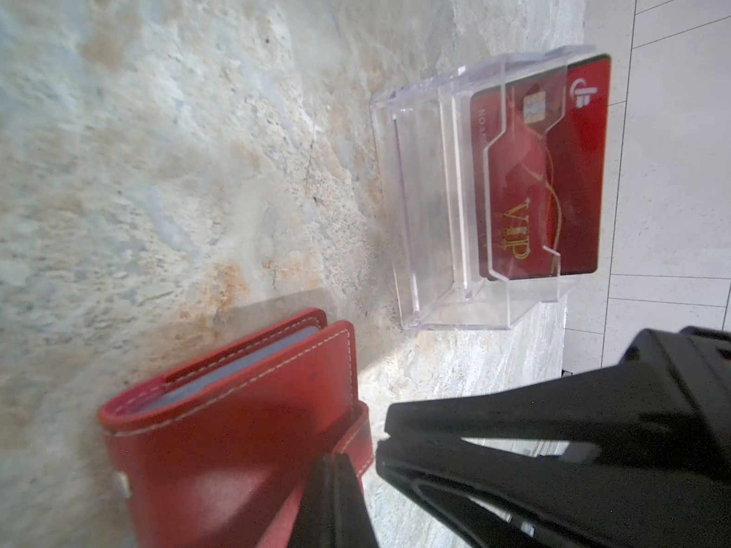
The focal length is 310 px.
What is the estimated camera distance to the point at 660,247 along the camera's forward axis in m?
0.542

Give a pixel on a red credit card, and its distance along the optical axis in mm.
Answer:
(539, 179), 157 mm

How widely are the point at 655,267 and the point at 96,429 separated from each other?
711 mm

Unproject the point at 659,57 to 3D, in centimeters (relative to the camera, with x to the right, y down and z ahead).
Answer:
(40.2, -28.0, 49.6)

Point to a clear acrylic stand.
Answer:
[429,212]

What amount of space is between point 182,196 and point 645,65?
66.5 cm

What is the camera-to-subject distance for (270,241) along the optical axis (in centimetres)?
9.9

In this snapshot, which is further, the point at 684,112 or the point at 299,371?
the point at 684,112

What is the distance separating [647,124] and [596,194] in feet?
1.645

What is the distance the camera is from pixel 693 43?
0.479 metres

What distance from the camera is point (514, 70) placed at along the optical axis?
0.474 feet

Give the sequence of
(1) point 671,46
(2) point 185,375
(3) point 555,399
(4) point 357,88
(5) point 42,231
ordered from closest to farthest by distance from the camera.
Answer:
(5) point 42,231, (2) point 185,375, (3) point 555,399, (4) point 357,88, (1) point 671,46

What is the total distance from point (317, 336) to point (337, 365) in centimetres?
1.6

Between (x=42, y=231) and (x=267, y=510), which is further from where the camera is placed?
(x=267, y=510)

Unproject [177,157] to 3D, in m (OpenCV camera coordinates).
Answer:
(-0.049, -0.028, 0.076)

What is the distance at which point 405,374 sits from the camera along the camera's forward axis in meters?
0.170

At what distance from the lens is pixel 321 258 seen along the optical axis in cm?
11.7

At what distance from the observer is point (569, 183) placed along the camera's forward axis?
6.16 inches

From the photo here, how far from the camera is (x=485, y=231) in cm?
16.8
